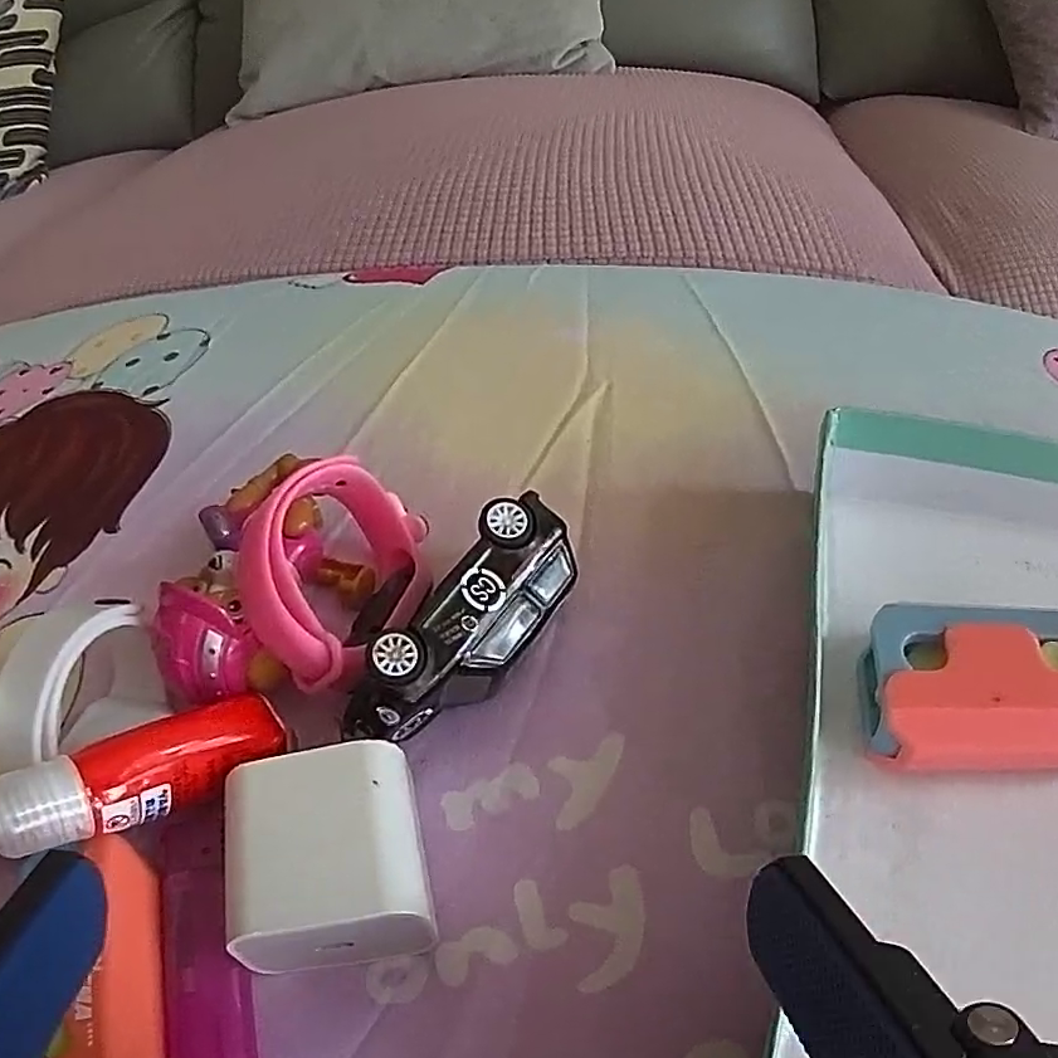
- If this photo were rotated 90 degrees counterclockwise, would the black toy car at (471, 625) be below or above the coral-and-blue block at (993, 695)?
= below
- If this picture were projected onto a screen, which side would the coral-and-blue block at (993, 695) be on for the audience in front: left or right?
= right
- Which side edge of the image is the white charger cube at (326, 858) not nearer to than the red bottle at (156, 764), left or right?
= left
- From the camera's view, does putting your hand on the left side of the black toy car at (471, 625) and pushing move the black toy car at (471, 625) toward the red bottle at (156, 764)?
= no
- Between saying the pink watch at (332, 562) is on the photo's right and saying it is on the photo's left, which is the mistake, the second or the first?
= the first
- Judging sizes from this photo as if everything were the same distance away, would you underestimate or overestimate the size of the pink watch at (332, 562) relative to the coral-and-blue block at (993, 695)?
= underestimate
